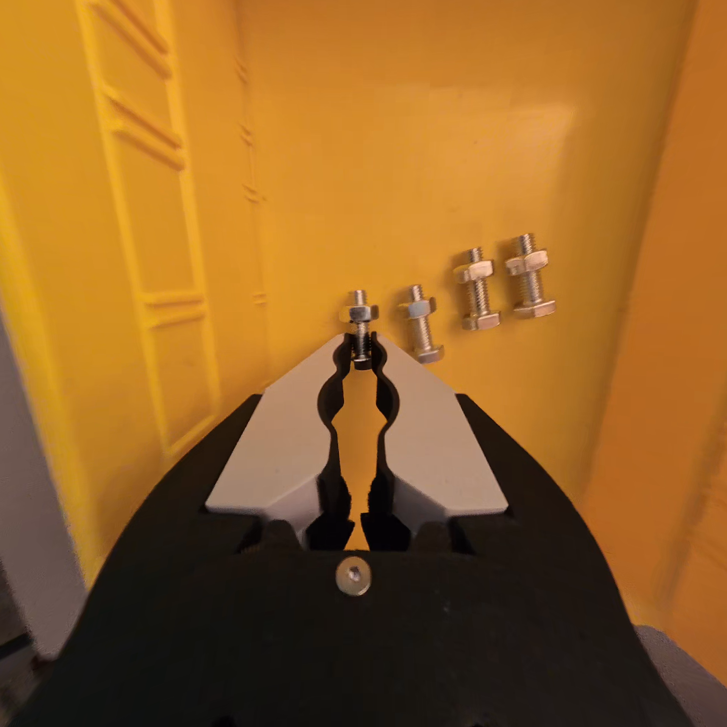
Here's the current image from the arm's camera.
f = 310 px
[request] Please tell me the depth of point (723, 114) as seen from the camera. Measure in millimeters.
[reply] 114
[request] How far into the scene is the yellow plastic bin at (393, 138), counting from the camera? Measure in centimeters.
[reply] 13.6
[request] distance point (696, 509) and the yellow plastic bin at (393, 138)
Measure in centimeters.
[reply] 20.2
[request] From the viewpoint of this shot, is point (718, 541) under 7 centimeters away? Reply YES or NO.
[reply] NO
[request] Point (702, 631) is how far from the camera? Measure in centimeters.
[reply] 12.4
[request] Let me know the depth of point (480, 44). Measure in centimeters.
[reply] 12.6
